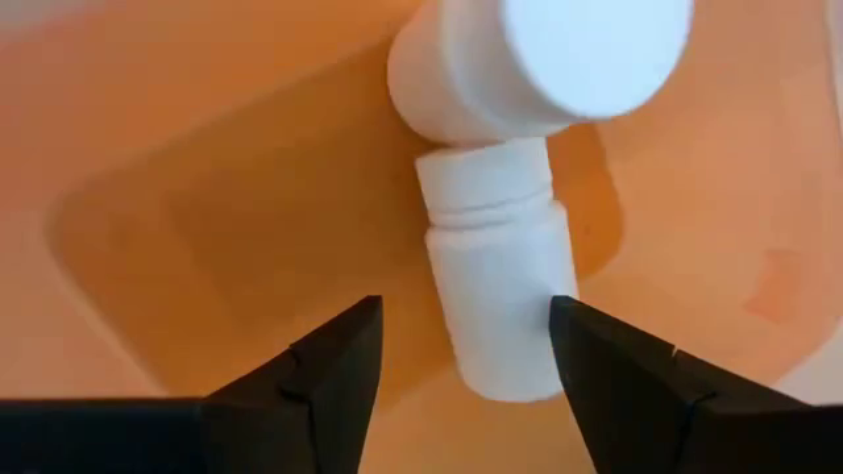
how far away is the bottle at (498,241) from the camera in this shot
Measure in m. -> about 0.107 m
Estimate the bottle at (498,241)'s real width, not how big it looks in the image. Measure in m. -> about 0.038 m
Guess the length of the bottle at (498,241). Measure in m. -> about 0.070 m
